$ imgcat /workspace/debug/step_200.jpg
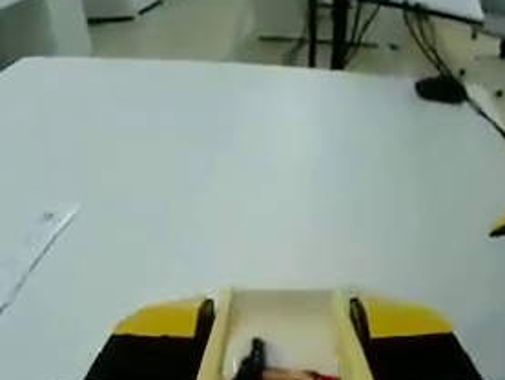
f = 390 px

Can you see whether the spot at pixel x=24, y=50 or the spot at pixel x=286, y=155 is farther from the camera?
Farther: the spot at pixel x=24, y=50
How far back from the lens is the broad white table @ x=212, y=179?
I'd say 49.4 cm.
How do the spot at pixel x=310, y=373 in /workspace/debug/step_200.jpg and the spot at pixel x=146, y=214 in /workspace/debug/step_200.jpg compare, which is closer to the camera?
Should be the spot at pixel x=310, y=373 in /workspace/debug/step_200.jpg.
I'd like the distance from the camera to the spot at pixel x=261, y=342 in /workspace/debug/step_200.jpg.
It's about 30.9 cm away.
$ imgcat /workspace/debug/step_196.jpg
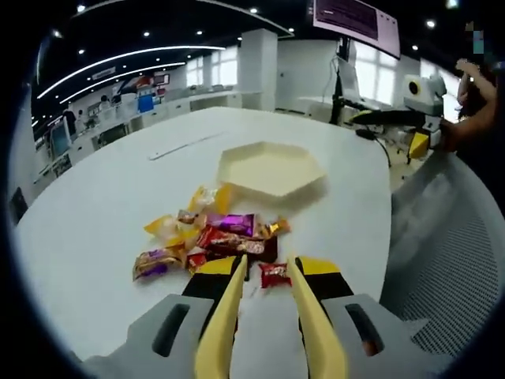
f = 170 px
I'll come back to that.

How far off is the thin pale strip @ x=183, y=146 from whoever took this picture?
About 48.0 cm.
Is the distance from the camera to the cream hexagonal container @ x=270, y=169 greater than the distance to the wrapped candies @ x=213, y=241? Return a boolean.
true
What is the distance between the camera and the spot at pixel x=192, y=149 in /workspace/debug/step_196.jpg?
Maybe 45.7 cm.
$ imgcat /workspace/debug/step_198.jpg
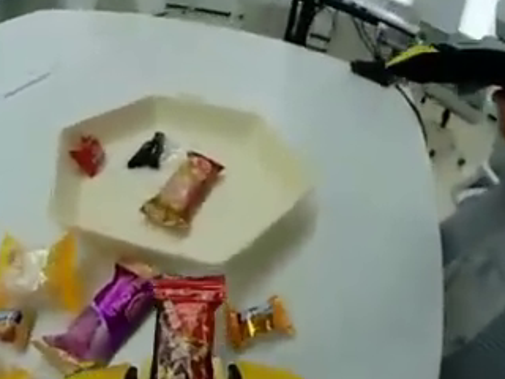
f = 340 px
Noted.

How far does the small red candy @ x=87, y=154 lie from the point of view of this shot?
25.9 cm, roughly.
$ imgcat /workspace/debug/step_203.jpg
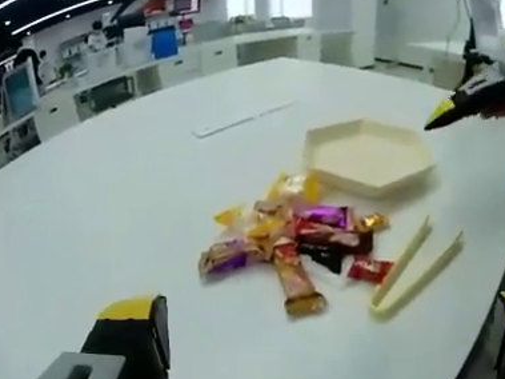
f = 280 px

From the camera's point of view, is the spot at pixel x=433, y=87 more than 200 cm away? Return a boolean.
false
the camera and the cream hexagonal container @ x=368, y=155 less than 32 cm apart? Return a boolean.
false
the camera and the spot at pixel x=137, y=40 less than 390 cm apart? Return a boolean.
true
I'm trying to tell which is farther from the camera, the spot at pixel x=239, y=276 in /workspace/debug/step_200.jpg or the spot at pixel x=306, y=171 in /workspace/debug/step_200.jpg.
It's the spot at pixel x=306, y=171 in /workspace/debug/step_200.jpg.
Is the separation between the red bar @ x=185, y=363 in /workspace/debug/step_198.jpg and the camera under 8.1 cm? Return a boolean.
false
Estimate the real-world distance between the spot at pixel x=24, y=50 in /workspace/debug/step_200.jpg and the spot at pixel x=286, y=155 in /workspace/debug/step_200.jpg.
Around 292.3 cm.
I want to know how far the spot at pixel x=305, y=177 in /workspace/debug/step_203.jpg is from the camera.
The camera is 36.3 cm from the spot at pixel x=305, y=177 in /workspace/debug/step_203.jpg.
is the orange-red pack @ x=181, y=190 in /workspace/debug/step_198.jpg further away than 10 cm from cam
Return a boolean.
true
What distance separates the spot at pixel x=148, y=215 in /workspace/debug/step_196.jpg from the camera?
Depth: 23.1 cm.
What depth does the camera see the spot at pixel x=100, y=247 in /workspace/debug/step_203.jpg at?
Somewhere near 35.3 cm.
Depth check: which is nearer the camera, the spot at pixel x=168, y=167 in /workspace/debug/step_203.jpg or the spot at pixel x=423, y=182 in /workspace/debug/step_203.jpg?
The spot at pixel x=423, y=182 in /workspace/debug/step_203.jpg, I think.
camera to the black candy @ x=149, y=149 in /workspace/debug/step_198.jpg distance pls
Approximately 29.1 cm.
